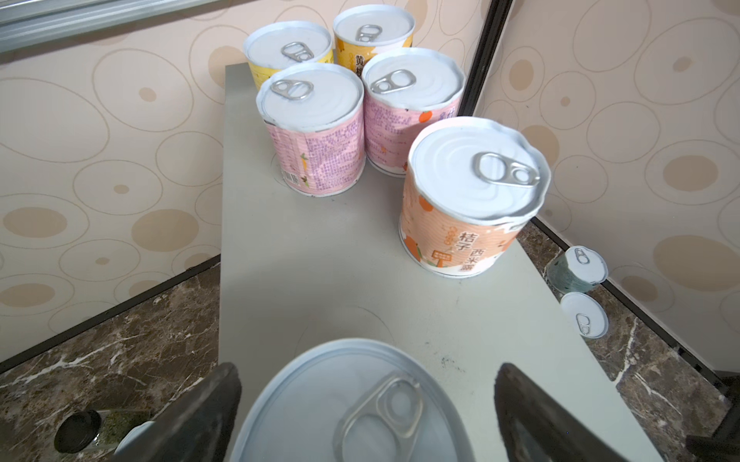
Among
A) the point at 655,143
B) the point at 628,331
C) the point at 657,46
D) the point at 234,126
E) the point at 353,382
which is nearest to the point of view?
the point at 353,382

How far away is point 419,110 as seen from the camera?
0.571 ft

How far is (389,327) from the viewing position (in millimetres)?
159

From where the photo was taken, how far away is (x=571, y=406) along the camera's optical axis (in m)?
0.136

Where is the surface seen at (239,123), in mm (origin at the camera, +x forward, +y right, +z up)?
(264, -130, 103)

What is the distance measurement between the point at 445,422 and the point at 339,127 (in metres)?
0.156

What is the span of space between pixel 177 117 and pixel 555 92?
2.291ft

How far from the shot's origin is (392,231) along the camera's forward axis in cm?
19.7

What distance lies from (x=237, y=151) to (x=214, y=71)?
0.221m

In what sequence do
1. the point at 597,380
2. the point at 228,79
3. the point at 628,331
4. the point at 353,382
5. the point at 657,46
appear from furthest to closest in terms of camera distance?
the point at 628,331
the point at 657,46
the point at 228,79
the point at 597,380
the point at 353,382

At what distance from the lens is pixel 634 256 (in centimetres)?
53.5

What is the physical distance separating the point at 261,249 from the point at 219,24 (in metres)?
0.331

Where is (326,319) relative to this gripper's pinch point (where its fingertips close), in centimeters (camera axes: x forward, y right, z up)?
(6.8, -2.4, -0.1)

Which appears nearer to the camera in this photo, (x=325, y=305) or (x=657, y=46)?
(x=325, y=305)

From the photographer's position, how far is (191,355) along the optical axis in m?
0.478

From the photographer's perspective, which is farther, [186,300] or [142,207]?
[186,300]

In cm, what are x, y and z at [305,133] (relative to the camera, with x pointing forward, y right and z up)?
(16.5, -3.9, 5.9)

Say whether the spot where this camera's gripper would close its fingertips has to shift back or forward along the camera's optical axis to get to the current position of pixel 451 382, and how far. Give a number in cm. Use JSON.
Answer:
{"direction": "forward", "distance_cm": 4.9}

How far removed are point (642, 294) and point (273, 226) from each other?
30.13 inches

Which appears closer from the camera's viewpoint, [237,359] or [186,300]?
[237,359]

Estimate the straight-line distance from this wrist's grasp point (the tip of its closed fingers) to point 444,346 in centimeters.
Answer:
7.7

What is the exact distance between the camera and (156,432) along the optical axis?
0.211ft

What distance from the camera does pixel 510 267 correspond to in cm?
17.8

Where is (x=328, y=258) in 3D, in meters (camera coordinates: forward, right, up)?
(0.184, -0.027, -0.018)

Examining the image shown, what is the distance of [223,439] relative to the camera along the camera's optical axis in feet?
0.275

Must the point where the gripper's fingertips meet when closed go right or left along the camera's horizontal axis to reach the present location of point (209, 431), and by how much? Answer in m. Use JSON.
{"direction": "left", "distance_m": 0.046}

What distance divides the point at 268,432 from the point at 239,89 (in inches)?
12.63
